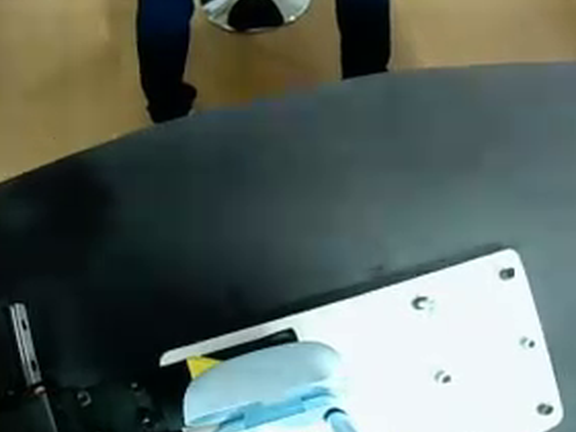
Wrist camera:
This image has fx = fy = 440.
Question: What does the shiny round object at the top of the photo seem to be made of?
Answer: Shiny metal, like chrome

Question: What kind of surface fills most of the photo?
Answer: It is a dark, smooth tabletop with a curved edge.

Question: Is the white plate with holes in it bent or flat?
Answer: Flat

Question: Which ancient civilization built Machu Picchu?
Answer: The Inca

Question: Calculate the distance from the spot at pixel (511,76) to the spot at (337,418). Give it in cm.
Answer: About 40.5 cm, straight-line.

Question: What's the depth of the spot at pixel (109,234) in this frame in cm?
Answer: Around 33.6 cm.

Question: The spot at pixel (511,76) nearer to the lens than the spot at (337,418)? Write 1 for yes and 0 for no.
Answer: 0

Question: For this image, determine the depth of the spot at pixel (37,297). Give it in cm.
Answer: It's 32.1 cm away.

